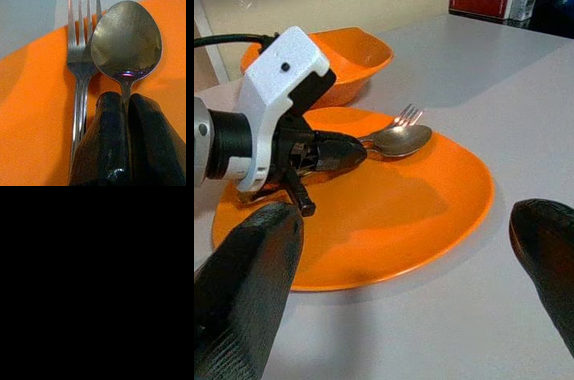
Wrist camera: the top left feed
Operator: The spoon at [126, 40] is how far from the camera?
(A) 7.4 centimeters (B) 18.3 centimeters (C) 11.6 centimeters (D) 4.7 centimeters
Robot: C
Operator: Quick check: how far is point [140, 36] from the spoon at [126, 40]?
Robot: 0.8 centimeters
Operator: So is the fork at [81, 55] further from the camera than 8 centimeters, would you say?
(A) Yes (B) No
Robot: A
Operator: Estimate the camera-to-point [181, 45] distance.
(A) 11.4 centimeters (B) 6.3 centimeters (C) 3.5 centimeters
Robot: A
